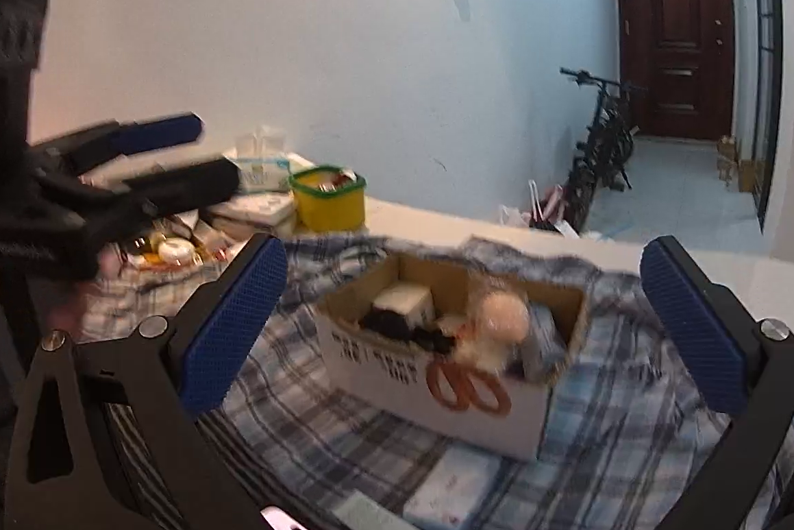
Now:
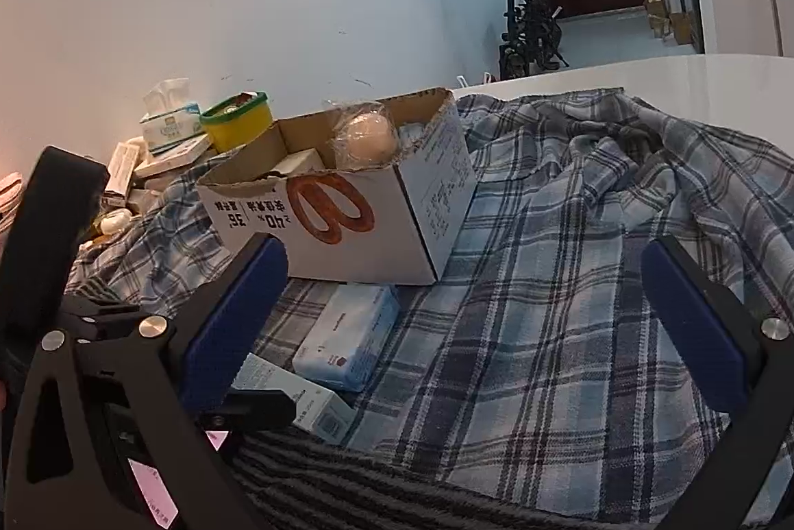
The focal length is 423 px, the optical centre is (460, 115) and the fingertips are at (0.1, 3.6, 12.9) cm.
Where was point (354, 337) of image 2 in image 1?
[466, 501]
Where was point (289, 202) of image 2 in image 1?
[425, 372]
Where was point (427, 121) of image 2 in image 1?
[567, 325]
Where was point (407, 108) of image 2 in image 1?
[542, 293]
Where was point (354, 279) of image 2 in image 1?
[461, 439]
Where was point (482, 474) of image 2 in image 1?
out of view
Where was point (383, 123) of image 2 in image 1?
[525, 314]
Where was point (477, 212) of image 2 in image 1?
[571, 393]
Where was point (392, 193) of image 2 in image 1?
[536, 401]
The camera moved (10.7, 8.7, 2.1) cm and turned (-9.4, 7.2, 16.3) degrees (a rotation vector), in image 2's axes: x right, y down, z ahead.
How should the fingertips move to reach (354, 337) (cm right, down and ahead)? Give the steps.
Match in image 1: (466, 501)
Lens distortion: too large to triangulate
Depth ≈ 21.5 cm
Right of the camera ≈ -6.1 cm
Down from the camera ≈ 12.8 cm
Offset = (right, down, depth) - fingertips = (-6.1, 12.8, 21.5) - (0.1, 3.6, 12.9) = (-6.2, 9.2, 8.6) cm
Is that point where the fingertips would close? no
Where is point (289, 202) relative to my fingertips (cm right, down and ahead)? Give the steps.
Match in image 1: (425, 372)
Lens distortion: too large to triangulate
Depth ≈ 27.5 cm
Right of the camera ≈ -12.0 cm
Down from the camera ≈ 6.1 cm
Offset = (right, down, depth) - fingertips = (-12.0, 6.1, 27.5) - (0.1, 3.6, 12.9) = (-12.1, 2.5, 14.6) cm
Is that point where the fingertips would close? no
